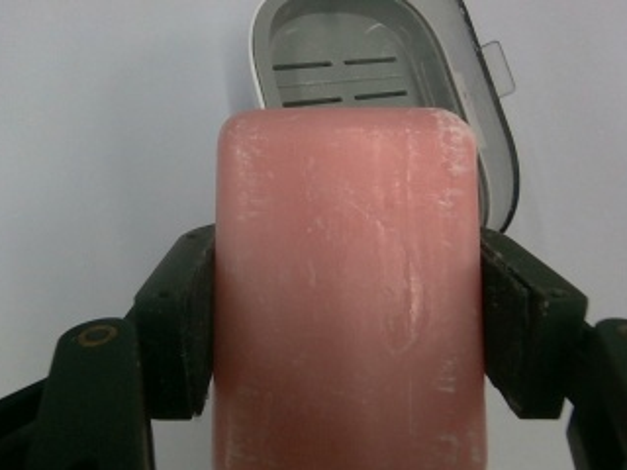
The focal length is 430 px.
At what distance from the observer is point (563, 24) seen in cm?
22.6

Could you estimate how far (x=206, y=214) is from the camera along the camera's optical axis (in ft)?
0.664

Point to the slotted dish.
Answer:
(479,108)

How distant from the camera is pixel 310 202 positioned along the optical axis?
81mm

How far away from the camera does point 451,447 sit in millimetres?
78

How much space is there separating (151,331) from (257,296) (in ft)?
0.069

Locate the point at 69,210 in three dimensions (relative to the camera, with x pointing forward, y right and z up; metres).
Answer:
(0.201, -0.117, 0.012)

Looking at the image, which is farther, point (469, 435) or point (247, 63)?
point (247, 63)

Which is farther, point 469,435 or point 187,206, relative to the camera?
point 187,206

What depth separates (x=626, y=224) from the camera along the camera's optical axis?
0.682ft

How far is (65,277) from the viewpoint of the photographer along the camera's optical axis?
7.69 inches

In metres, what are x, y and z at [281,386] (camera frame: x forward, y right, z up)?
(0.079, -0.006, -0.028)

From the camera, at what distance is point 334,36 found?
19.7cm

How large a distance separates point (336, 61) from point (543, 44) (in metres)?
0.116

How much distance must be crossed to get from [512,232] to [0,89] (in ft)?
0.863

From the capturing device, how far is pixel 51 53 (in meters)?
0.215

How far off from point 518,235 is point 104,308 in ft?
0.647

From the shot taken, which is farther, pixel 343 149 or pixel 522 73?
pixel 522 73
